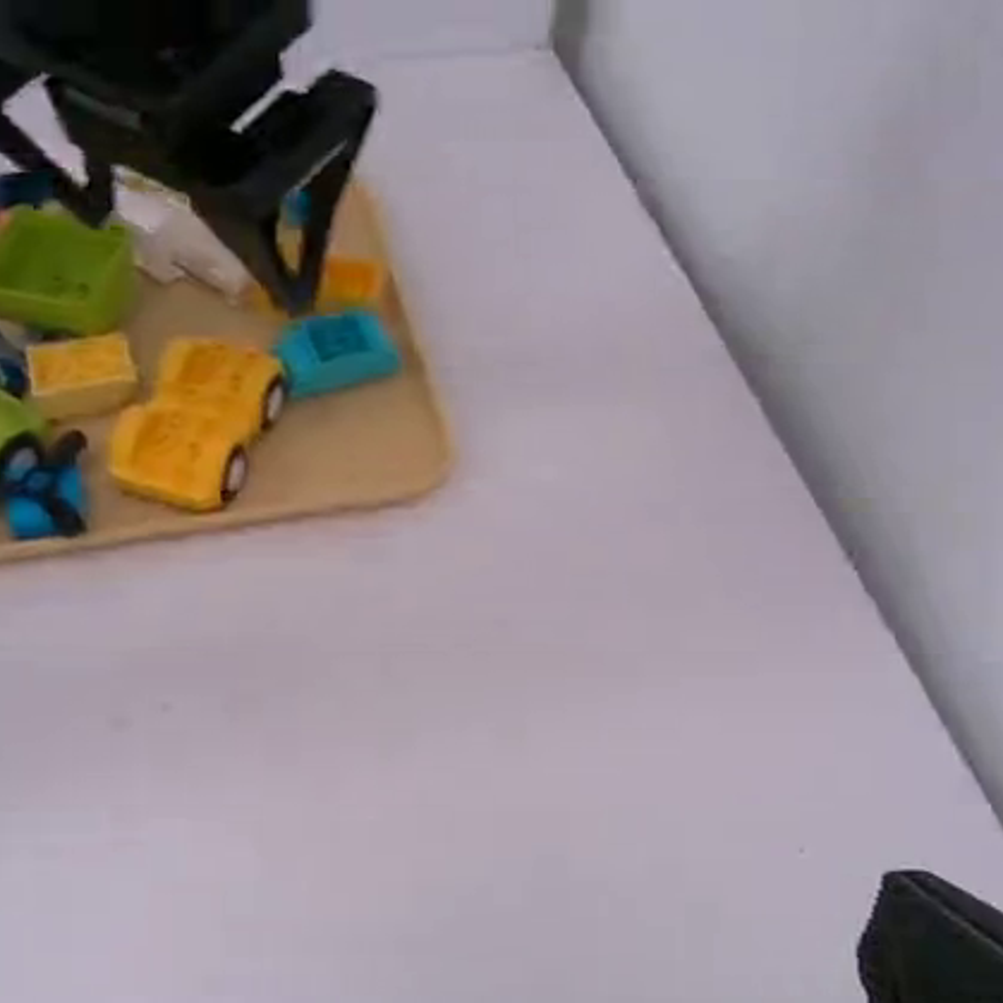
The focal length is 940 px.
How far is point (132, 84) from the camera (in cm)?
25.4
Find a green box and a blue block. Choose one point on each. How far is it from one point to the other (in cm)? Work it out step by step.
Green box: pixel (51, 274), depth ≈ 49.3 cm
Blue block: pixel (329, 353), depth ≈ 48.3 cm
Offset in the image plane ≈ 15.5 cm
Depth offset = 49.3 − 48.3 = 1.0 cm
Total distance = √(offset in the image plane² + depth offset²) = √(15.5² + 1.0²) = 15.5 cm
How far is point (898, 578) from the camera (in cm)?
46.7
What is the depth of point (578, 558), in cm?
45.1
